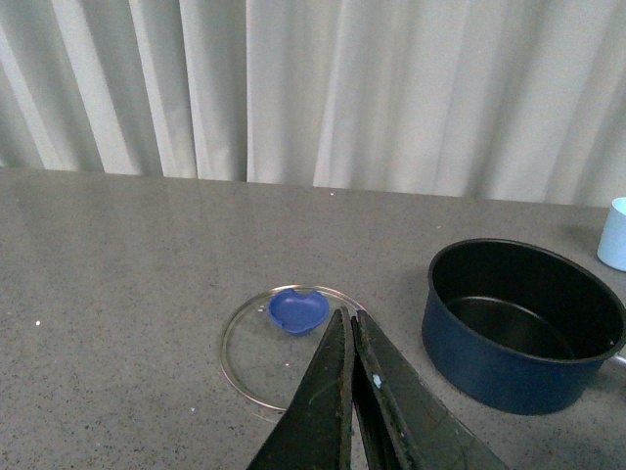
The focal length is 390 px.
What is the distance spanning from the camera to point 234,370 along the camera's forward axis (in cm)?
38.0

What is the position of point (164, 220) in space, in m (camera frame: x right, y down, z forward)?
(-0.240, -0.033, 0.635)

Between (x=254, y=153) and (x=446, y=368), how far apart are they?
1.629ft

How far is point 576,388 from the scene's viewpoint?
32.2 centimetres

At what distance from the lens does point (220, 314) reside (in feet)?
1.468

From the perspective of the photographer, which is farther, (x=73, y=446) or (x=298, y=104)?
(x=298, y=104)

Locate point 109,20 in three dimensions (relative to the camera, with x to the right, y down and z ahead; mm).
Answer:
(-335, -364, 636)

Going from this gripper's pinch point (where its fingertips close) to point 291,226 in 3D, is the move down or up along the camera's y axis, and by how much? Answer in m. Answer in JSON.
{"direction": "up", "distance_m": 0.044}

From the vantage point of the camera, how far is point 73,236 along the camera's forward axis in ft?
1.949

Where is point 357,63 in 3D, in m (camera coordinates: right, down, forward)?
(0.071, -0.280, 0.611)

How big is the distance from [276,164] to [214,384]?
17.71 inches

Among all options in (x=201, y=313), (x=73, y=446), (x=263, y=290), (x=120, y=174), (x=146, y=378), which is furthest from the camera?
(x=120, y=174)

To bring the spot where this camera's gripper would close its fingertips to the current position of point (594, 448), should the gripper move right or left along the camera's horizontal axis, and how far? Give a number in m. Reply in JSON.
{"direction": "right", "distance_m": 0.223}

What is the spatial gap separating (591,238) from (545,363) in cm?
40.2

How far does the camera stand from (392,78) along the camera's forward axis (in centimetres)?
63.0

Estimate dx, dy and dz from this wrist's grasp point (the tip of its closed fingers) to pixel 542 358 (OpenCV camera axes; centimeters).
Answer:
(16.4, 6.7, 19.0)

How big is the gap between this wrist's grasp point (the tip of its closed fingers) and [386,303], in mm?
377

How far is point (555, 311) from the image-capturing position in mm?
419

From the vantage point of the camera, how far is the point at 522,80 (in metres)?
0.596

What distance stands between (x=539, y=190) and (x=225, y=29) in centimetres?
59.4

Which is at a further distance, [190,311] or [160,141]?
[160,141]

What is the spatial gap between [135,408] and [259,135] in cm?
48.2

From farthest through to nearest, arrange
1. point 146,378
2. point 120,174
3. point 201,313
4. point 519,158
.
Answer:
point 120,174 → point 519,158 → point 201,313 → point 146,378

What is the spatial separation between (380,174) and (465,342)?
45.1 centimetres

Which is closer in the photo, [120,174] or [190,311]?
[190,311]

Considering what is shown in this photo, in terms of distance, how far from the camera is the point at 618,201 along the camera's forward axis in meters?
0.524

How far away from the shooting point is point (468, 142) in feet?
2.134
